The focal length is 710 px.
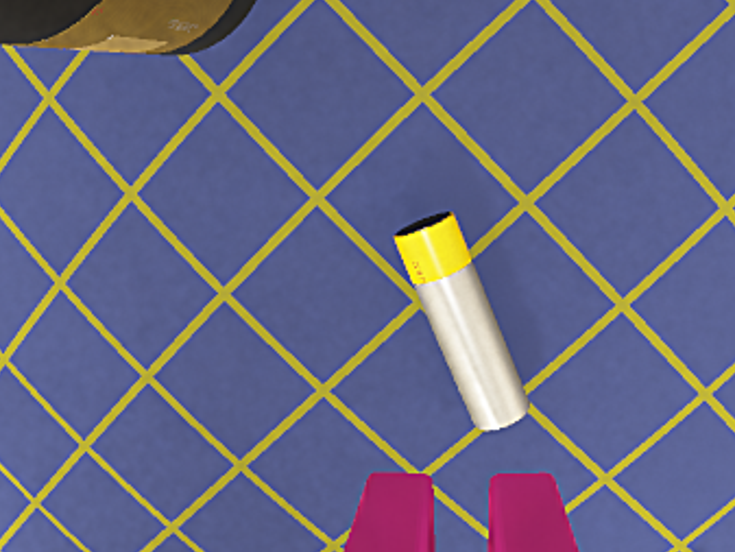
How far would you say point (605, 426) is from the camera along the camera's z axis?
0.561 ft

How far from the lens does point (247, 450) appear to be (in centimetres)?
18.7

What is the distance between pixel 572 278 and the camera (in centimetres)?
16.2

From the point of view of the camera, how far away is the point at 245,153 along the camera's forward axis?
166 millimetres

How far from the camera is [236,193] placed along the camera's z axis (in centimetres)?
16.8

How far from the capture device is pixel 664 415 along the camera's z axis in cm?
16.8

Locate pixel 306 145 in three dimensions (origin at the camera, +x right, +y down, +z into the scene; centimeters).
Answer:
(-1.4, -3.0, 16.3)

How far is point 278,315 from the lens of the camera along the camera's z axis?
0.175m

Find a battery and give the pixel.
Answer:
[463,321]

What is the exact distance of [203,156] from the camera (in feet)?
0.549
